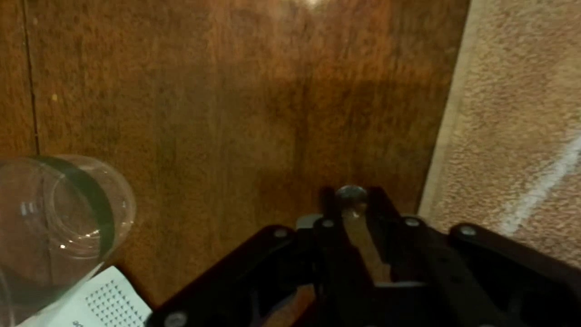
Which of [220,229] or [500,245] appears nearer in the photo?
[500,245]

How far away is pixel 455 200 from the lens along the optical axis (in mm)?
174

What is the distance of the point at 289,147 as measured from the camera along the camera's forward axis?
17.5cm

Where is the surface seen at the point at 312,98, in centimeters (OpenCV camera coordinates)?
(1.0, -3.5, 16.9)

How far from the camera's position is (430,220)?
17.7cm

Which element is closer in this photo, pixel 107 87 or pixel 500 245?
pixel 500 245

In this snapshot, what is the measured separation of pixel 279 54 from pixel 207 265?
0.12m

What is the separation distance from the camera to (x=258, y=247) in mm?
111

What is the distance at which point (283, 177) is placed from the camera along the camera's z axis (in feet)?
0.58

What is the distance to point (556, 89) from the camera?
161 mm

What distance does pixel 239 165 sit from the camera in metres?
0.18

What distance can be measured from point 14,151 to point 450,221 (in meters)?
0.24

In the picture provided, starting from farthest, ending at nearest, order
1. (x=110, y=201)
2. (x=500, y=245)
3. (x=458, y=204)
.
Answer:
(x=458, y=204) → (x=110, y=201) → (x=500, y=245)

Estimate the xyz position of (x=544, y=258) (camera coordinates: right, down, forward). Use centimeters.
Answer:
(7.9, 2.9, 10.5)

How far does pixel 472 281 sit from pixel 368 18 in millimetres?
125

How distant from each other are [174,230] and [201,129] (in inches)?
2.31

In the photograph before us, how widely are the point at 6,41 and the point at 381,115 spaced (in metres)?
0.20

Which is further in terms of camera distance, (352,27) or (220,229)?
(220,229)

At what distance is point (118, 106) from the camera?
17.4 centimetres

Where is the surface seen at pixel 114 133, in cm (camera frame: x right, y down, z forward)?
(-9.5, -1.7, 17.6)

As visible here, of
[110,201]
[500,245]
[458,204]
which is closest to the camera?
[500,245]

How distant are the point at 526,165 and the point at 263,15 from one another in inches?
5.95

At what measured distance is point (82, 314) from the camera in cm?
19.3
